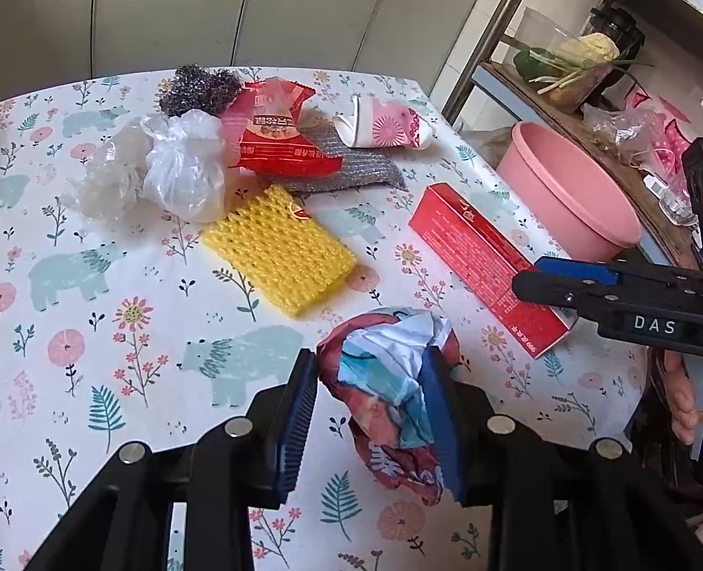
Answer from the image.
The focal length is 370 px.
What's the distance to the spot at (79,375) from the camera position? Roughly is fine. 0.14 metres
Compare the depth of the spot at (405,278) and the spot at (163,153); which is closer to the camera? the spot at (163,153)
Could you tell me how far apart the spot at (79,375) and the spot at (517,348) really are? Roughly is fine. 0.26 metres
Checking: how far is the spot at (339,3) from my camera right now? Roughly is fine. 0.81 metres
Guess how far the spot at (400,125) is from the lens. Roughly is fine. 0.31 metres
